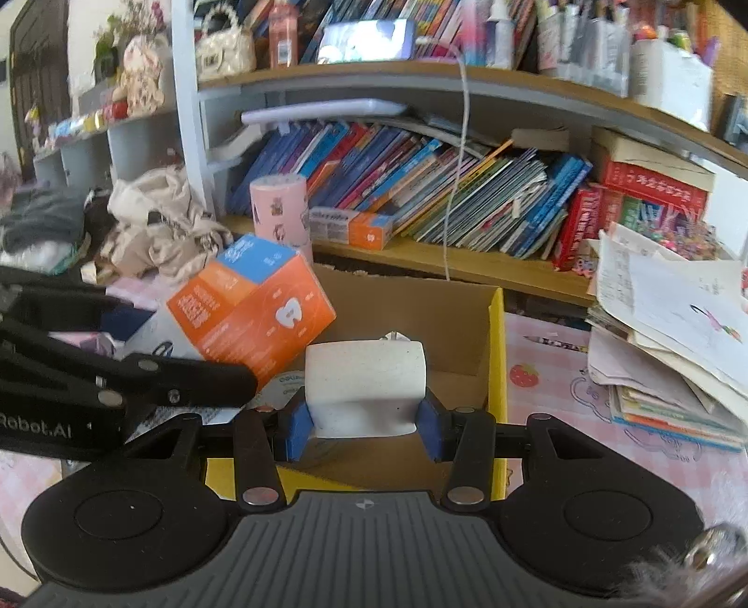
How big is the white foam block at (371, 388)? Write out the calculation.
Physical size ≈ 4.6 cm
Edge pixels: (305, 391), (425, 386)
Apparent size = √((425 - 305)² + (391 - 386)²) = 120 px
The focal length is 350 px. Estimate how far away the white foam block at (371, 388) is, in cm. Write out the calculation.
Depth = focal length × physical size / apparent size = 350 × 4.6 / 120 = 13.4 cm
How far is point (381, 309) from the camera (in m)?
0.360
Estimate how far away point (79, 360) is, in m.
0.076
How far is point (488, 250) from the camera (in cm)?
54.8
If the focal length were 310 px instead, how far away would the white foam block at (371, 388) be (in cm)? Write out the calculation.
Depth = focal length × physical size / apparent size = 310 × 4.6 / 120 = 11.9 cm
